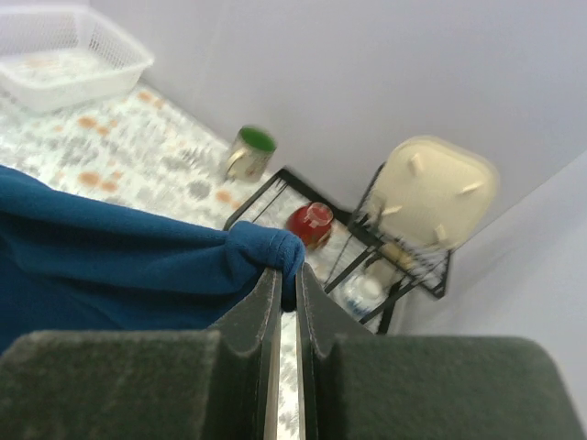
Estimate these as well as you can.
I'd like to know which is nearer the camera: the point at <337, 25> or the point at <11, 300>.
The point at <11, 300>
I'd like to know which is nearer the camera: the point at <536, 282> or the point at <200, 97>.
The point at <536, 282>
I'd like to know which is nearer the camera: the point at <379, 178> or the point at <348, 45>.
The point at <379, 178>
If you stretched a string from the point at <8, 155> straight to the point at <348, 45>, how long would it be? No need to be exact. Write numbers in words.
Seventy-two centimetres
